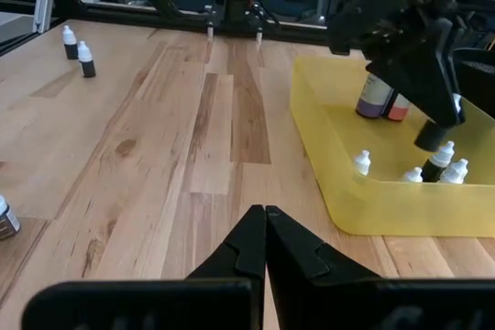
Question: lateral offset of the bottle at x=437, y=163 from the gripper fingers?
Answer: right 181 millimetres

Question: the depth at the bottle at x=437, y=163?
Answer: 275 millimetres

